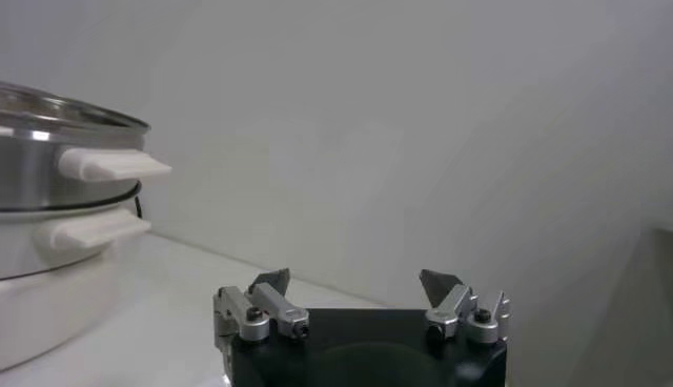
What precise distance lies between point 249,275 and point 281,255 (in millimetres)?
68

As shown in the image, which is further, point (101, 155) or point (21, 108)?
point (21, 108)

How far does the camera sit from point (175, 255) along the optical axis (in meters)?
0.596

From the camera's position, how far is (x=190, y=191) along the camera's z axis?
640 millimetres

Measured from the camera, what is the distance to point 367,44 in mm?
572

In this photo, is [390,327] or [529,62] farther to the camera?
[529,62]

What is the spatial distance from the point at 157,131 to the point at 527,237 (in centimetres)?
68.3

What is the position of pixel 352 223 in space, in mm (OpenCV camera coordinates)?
(22, 50, 614)

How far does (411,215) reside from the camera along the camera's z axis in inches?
23.62

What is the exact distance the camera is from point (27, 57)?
0.637m

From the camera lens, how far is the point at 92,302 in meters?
0.349

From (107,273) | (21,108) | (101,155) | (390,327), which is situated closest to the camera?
(390,327)

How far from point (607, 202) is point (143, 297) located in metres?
0.709

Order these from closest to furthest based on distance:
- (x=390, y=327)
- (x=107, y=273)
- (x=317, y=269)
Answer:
(x=390, y=327) → (x=107, y=273) → (x=317, y=269)

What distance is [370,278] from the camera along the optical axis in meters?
0.623

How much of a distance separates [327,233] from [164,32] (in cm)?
46.1

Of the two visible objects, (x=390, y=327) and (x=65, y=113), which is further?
(x=65, y=113)

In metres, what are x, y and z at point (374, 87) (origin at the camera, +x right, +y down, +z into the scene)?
(0.058, -0.180, 0.579)

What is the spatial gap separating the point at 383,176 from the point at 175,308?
0.374 meters

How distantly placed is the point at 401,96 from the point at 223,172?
1.127 feet

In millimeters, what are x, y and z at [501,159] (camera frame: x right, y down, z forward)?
(265, -59, 565)

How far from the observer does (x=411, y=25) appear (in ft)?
1.830

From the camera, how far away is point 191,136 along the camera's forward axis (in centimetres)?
62.8
